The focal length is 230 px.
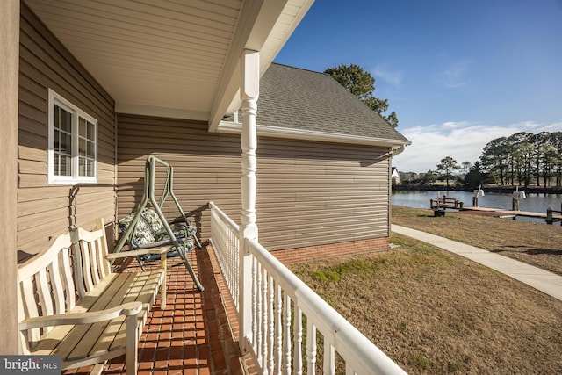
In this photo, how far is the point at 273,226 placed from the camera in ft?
18.7

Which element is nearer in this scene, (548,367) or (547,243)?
(548,367)

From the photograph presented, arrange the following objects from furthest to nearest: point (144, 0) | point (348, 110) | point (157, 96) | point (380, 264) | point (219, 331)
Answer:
point (348, 110), point (380, 264), point (157, 96), point (219, 331), point (144, 0)

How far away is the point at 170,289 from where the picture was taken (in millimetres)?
3117

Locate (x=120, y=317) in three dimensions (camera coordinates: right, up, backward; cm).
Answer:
(-101, -82, -144)

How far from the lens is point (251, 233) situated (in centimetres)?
206

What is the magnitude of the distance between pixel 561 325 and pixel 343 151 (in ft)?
16.2

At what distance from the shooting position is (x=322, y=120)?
21.2ft

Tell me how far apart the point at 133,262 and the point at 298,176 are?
12.8 feet

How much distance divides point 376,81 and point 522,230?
1305cm

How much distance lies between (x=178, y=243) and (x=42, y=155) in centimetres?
165

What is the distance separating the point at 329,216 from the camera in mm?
6289

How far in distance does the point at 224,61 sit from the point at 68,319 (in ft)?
9.01

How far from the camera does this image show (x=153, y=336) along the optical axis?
85.8 inches

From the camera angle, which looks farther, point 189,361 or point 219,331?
point 219,331

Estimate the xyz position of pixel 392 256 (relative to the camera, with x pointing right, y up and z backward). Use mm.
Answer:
(3082, -1885, -6336)

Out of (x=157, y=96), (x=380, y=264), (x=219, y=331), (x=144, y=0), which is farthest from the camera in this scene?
(x=380, y=264)

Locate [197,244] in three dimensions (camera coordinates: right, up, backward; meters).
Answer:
(-1.74, -1.18, -4.78)

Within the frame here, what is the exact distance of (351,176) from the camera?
6539 mm

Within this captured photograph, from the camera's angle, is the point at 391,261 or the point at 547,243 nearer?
the point at 391,261

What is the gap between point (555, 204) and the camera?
21859mm

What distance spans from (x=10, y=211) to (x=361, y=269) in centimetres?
578

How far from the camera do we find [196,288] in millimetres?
3133
